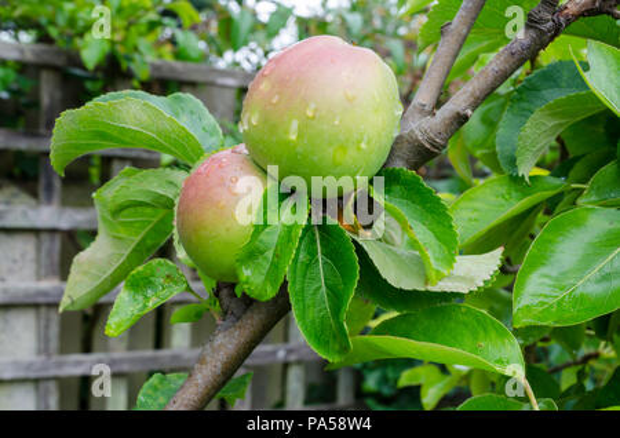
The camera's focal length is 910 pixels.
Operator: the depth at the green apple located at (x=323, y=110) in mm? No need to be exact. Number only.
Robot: 388
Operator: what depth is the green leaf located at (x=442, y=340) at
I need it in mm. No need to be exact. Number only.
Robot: 420
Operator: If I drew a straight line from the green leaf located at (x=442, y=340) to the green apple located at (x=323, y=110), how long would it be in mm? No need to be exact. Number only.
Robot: 121
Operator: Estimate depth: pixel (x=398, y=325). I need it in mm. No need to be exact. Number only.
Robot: 447
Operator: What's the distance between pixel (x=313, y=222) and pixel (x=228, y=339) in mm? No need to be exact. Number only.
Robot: 67
